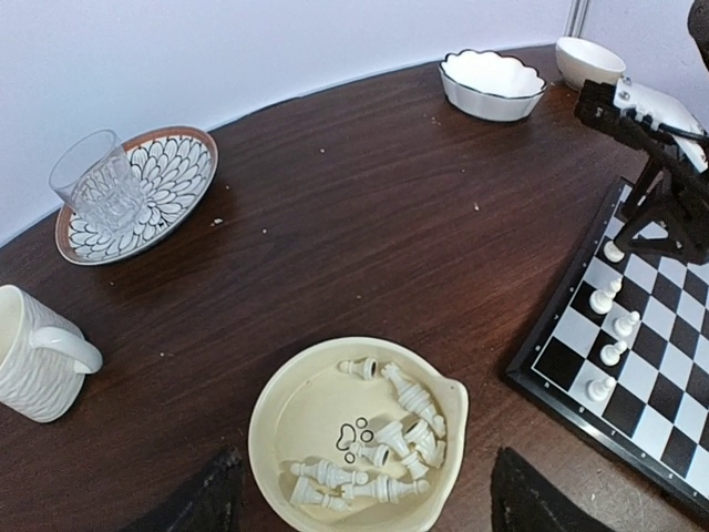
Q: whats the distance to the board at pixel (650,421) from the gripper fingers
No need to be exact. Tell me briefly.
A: About 9 in from the board.
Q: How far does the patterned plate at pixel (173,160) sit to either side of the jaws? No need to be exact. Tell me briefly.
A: 9 in to the left, more or less.
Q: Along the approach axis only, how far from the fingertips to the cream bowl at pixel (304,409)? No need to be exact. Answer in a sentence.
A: I'd say 5 in.
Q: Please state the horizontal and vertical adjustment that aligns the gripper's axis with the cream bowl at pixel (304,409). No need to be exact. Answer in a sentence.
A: Move 2 in to the left and 4 in down.
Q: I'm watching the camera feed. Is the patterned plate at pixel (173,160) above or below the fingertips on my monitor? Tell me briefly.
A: In the 2D image, the patterned plate at pixel (173,160) is above the fingertips.
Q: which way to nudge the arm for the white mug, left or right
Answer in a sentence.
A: Pretty sure it's left.
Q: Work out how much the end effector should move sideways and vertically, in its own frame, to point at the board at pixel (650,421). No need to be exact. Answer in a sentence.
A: The alignment correction needed for the board at pixel (650,421) in gripper coordinates is 8 in to the right and 4 in down.
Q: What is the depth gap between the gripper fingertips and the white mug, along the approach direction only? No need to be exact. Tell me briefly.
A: About 4 in along the axis.
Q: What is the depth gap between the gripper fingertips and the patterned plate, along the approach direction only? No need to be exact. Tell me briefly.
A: Close to 14 in.
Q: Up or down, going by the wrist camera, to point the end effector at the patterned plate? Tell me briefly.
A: Direction: up.
